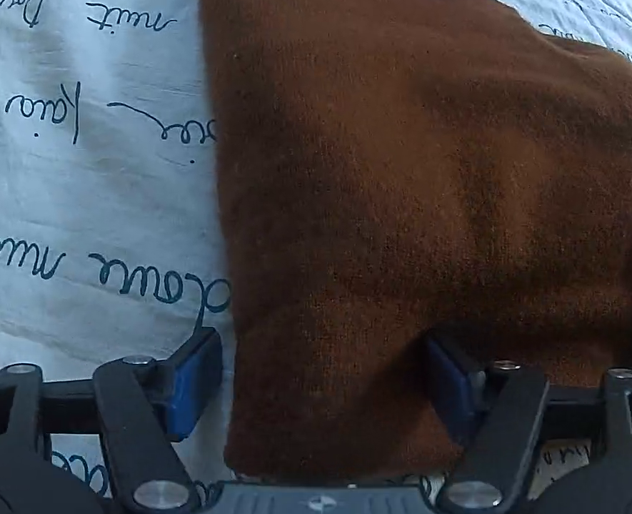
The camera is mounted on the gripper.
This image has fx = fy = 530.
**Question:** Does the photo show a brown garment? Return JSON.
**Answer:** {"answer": true}

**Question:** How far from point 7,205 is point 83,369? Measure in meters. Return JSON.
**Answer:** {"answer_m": 0.068}

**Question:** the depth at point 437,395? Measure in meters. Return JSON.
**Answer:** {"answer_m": 0.124}

